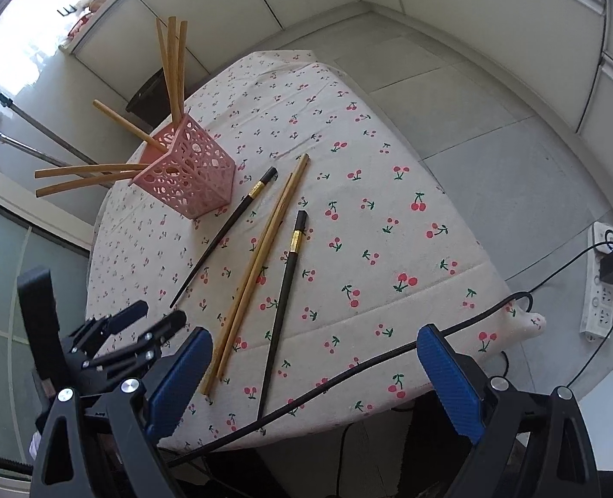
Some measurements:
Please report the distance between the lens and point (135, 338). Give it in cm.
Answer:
29.6 cm
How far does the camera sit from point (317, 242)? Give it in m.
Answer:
0.230 m
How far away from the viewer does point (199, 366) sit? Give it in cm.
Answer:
9.6 cm
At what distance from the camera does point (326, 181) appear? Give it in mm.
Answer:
250 mm
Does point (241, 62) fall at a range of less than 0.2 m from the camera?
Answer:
no
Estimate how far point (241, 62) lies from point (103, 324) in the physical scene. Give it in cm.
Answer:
55.4 cm
